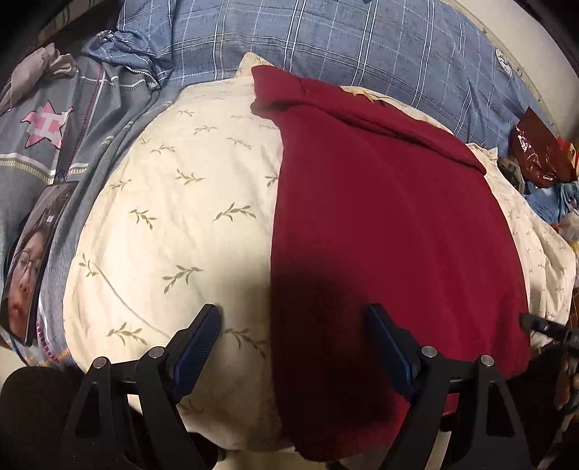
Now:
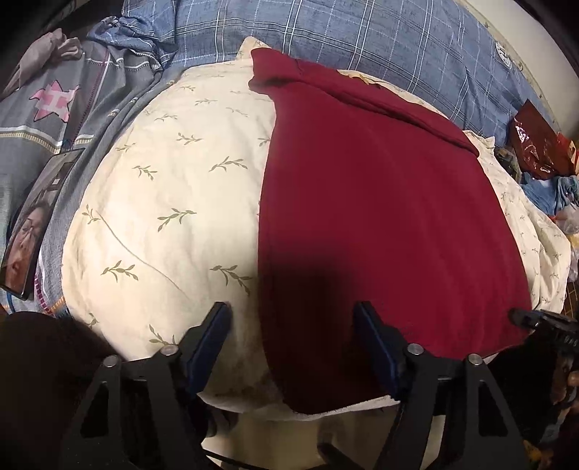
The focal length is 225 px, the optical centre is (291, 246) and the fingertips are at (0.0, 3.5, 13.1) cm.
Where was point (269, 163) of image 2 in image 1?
[278, 202]
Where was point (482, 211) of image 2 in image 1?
[489, 230]
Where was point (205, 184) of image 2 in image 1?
[209, 235]
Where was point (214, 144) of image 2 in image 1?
[217, 185]
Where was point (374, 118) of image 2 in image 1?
[381, 141]
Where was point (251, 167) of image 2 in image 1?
[259, 214]
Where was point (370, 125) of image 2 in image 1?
[378, 149]
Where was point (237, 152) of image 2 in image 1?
[244, 198]
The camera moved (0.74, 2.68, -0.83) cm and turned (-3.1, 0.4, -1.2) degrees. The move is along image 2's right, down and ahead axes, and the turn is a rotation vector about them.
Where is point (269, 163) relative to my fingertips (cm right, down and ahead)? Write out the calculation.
Same point in image 1: (278, 202)
Lens distortion: too large to triangulate
Estimated depth ≈ 15.0 cm
Right of the camera ≈ -1.6 cm
Down from the camera ≈ -5.9 cm
From the fingertips = (right, down, depth) − fingertips = (-1.6, -5.9, 15.0) − (0.0, 3.5, 13.1) = (-1.6, -9.4, 1.9) cm
Between the fingers? no
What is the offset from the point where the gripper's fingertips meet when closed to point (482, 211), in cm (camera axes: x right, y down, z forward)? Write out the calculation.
Same point in image 1: (489, 230)
Lens distortion: too large to triangulate
Estimated depth ≈ 20.3 cm
Right of the camera ≈ 24.1 cm
Down from the camera ≈ -4.4 cm
From the fingertips = (right, down, depth) − fingertips = (24.1, -4.4, 20.3) − (0.0, 3.5, 13.1) = (24.1, -7.9, 7.2) cm
Between the fingers? no
